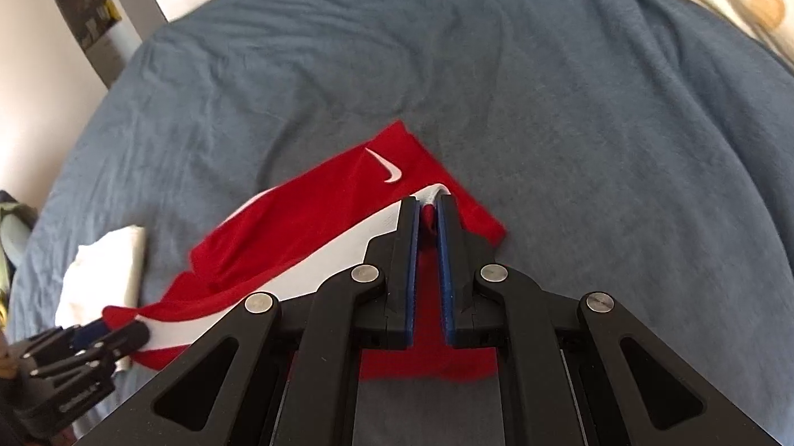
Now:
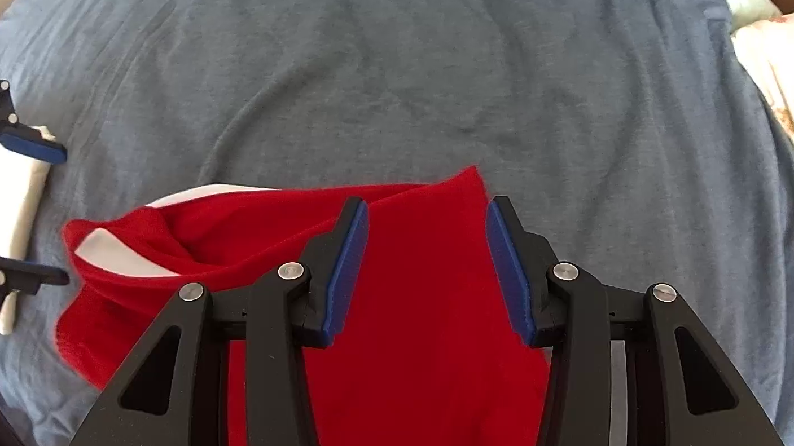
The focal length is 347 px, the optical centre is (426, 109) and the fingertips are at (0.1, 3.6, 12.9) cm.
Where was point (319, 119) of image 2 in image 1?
[311, 141]
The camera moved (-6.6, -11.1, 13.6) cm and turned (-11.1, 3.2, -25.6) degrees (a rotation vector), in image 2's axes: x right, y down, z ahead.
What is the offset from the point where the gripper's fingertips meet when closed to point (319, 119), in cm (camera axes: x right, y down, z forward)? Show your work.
Match in image 1: (311, 141)
Lens distortion: small
With the camera's turn undone = (311, 141) rotated by (11.1, -3.2, 25.6) degrees = (300, 16)
Disparity in y = 16 - 119 = -103 px
Pixels from centre = 16 - 109 = -93 px
Depth = (focal length × move down - pixels from centre × move ahead) / disparity = (347 × (-11.1) - (-93) × 13.6) / (-103) = (-3851.7 - (-1264.8)) / (-103) = -2586.9 / (-103) = 25.1 cm
Right of the camera ≈ -8.0 cm
Down from the camera ≈ 0.8 cm
Offset = (right, down, depth) - fingertips = (-8.0, 0.8, 25.1) - (0.1, 3.6, 12.9) = (-8.1, -2.8, 12.2) cm
Would the fingertips close on that exact spot? no
